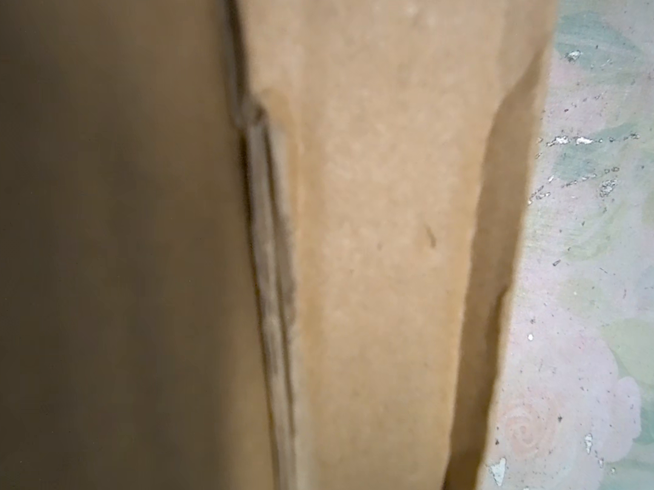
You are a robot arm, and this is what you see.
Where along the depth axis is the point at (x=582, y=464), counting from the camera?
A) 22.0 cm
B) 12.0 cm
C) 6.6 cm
A)
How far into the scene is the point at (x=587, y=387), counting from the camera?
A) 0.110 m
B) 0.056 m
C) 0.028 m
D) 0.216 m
D)
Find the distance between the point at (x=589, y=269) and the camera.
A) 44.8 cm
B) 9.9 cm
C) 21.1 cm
C)
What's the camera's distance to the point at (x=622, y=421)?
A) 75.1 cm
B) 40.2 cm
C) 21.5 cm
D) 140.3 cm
C)
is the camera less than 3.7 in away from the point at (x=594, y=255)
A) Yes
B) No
B)
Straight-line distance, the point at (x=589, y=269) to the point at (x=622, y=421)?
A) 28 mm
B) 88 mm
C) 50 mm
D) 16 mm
B)
